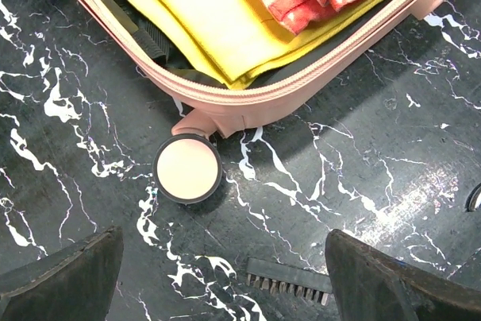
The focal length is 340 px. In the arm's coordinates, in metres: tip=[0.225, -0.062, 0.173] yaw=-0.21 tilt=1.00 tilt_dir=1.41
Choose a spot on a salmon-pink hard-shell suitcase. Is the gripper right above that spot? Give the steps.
Salmon-pink hard-shell suitcase: at (230, 111)
Where the gripper would land: (236, 235)
Offset right in the image ~ 0.000 m
Offset up in the image ~ 0.077 m
Image right, in the arm's axes = (cos(yaw), sin(yaw)) = (cos(-0.21), sin(-0.21)) = (0.978, -0.208)
Image up, in the arm's axes = (-sin(yaw), cos(yaw)) = (0.208, 0.978)
Move = offset right * image right + offset up * image up = 0.000 * (0.978, -0.208) + 0.077 * (0.208, 0.978) = (0.016, 0.075) m
New position = tip + move = (0.225, -0.062) + (0.016, 0.075) = (0.241, 0.013) m
Distance to move = sqrt(0.016**2 + 0.075**2) = 0.077 m
Lined up (within 0.02 m)? 0.077 >= 0.02, so no
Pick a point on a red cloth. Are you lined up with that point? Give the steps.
Red cloth: at (298, 19)
Where the gripper would land: (236, 235)
Offset right in the image ~ 0.049 m
Offset up in the image ~ 0.161 m
Image right, in the arm's axes = (cos(yaw), sin(yaw)) = (cos(-0.21), sin(-0.21)) = (0.978, -0.208)
Image up, in the arm's axes = (-sin(yaw), cos(yaw)) = (0.208, 0.978)
Move = offset right * image right + offset up * image up = 0.049 * (0.978, -0.208) + 0.161 * (0.208, 0.978) = (0.081, 0.147) m
New position = tip + move = (0.225, -0.062) + (0.081, 0.147) = (0.306, 0.085) m
Distance to move = sqrt(0.081**2 + 0.147**2) = 0.168 m
Lined up (within 0.02 m)? 0.168 >= 0.02, so no
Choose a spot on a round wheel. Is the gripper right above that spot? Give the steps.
Round wheel: at (188, 166)
Where the gripper would land: (236, 235)
Offset right in the image ~ -0.035 m
Offset up in the image ~ 0.052 m
Image right, in the arm's axes = (cos(yaw), sin(yaw)) = (cos(-0.21), sin(-0.21)) = (0.978, -0.208)
Image up, in the arm's axes = (-sin(yaw), cos(yaw)) = (0.208, 0.978)
Move = offset right * image right + offset up * image up = -0.035 * (0.978, -0.208) + 0.052 * (0.208, 0.978) = (-0.023, 0.058) m
New position = tip + move = (0.225, -0.062) + (-0.023, 0.058) = (0.202, -0.004) m
Distance to move = sqrt((-0.023)**2 + 0.058**2) = 0.062 m
Lined up (within 0.02 m)? 0.062 >= 0.02, so no
